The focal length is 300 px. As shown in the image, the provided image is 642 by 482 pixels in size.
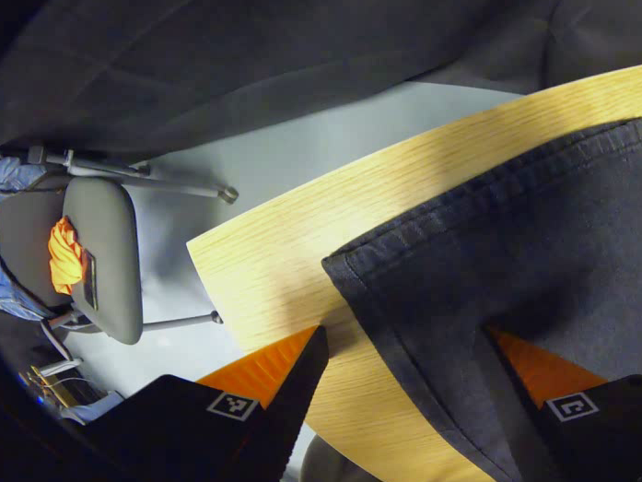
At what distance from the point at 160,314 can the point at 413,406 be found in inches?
61.71

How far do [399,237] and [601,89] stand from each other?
16.4cm

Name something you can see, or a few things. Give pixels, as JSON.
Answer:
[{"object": "chair", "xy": [89, 262]}]

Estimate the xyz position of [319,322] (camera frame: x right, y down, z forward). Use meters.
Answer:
(-0.003, 0.049, 0.153)

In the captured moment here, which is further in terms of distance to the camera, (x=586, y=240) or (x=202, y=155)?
(x=202, y=155)

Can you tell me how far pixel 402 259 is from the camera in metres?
0.133

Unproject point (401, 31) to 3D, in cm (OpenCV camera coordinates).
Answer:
(13.3, -49.0, 45.0)

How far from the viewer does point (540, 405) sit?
0.192 feet

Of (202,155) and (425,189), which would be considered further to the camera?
(202,155)

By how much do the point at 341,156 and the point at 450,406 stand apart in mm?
892

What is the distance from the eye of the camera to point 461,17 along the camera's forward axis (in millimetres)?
384

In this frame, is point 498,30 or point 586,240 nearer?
point 586,240

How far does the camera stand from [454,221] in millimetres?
125

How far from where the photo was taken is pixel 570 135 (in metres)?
0.101

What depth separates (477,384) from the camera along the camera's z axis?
12.9 cm

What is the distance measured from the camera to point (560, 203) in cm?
10.7

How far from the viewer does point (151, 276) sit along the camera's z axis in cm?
133.3

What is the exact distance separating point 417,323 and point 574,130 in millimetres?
145
